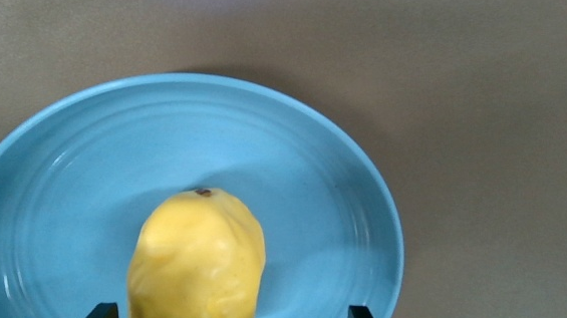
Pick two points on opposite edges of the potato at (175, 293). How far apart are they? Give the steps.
Real span ≈ 4.8 cm
Endpoints: (127, 284), (255, 309)
Span in pixels = √((255 − 127)² + (309 − 284)²) = 130 px
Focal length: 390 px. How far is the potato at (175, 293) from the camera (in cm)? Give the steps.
Distance from the camera = focal length × real span / span in pixels = 390 × 4.8 / 130 = 14.4 cm
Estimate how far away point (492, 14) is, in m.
0.169
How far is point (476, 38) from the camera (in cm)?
17.2
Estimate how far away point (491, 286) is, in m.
0.226
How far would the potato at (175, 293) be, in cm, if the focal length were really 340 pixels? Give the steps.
Distance from the camera = focal length × real span / span in pixels = 340 × 4.8 / 130 = 12.6 cm
